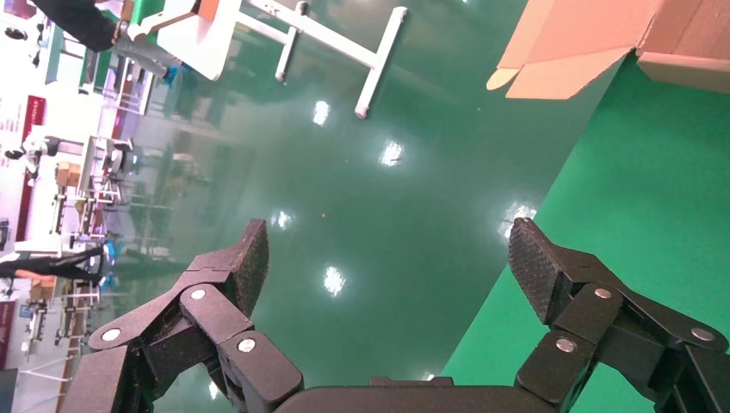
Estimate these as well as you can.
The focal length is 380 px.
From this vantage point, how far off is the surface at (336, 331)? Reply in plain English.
I'd say 174 cm.

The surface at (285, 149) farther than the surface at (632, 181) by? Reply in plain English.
The surface at (285, 149) is farther by 199 cm.

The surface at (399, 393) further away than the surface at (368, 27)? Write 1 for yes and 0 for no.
0

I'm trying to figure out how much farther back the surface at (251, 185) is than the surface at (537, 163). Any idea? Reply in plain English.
142 cm behind.

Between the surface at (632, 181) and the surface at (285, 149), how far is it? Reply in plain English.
About 214 cm, straight-line.

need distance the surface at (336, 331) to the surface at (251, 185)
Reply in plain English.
129 cm or so.

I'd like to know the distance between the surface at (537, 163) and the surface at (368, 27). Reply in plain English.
Best guess: 110 cm.

